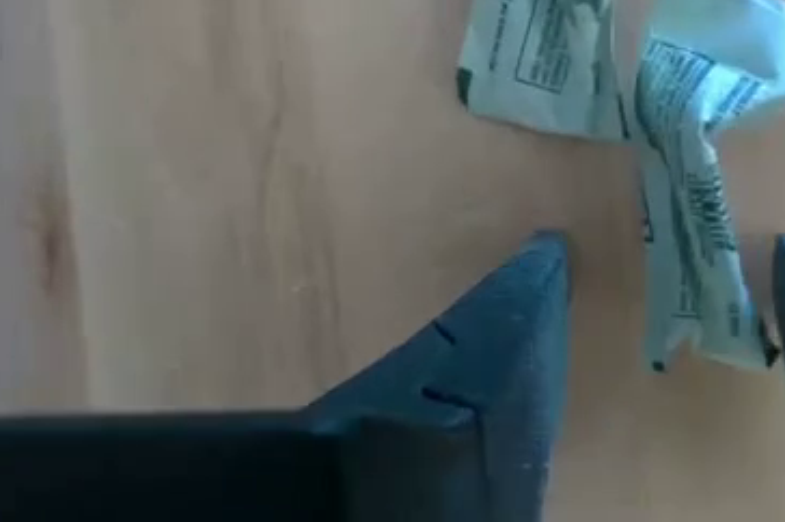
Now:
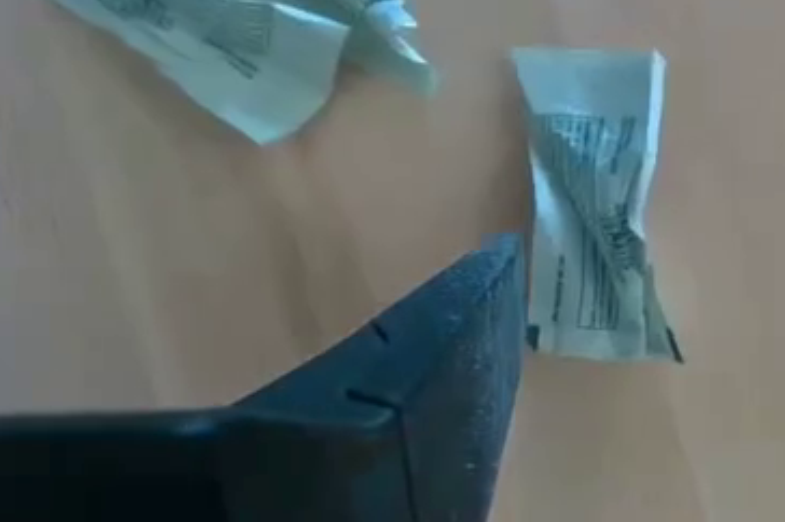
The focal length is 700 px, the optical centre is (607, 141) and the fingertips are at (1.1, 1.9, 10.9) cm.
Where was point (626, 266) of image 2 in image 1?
[580, 0]
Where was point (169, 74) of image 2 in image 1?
out of view
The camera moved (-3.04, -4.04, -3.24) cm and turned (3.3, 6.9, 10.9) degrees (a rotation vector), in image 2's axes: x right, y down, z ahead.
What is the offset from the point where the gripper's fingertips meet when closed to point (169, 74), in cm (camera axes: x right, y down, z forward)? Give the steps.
Match in image 1: out of view, so can't triangulate
Depth by eye ≈ 12.2 cm
Right of the camera = (x − centre x) × depth / focal length = (169 − 607) × 12.2 / 700 = -7.6 cm
Down from the camera = (y − centre y) × depth / focal length = (74 − 141) × 12.2 / 700 = -1.2 cm
From the fingertips = (right, down, depth) − fingertips = (-7.6, -1.2, 12.2) − (1.1, 1.9, 10.9) = (-8.7, -3.1, 1.3) cm
Between the fingers? no
